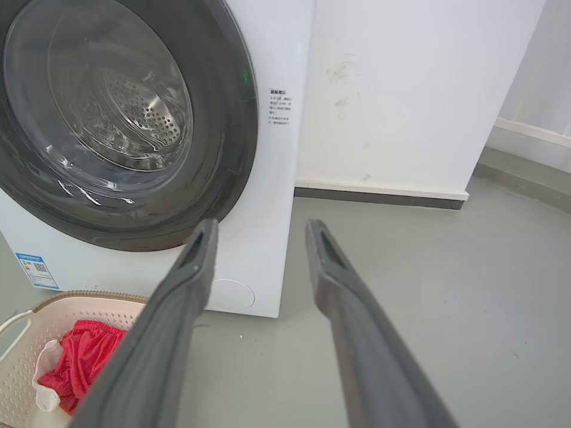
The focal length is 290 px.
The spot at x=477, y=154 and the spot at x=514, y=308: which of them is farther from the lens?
the spot at x=477, y=154
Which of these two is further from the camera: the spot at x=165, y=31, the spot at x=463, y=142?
the spot at x=463, y=142
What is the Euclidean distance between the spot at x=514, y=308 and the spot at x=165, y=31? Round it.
about 1.00 m
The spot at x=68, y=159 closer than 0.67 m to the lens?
yes
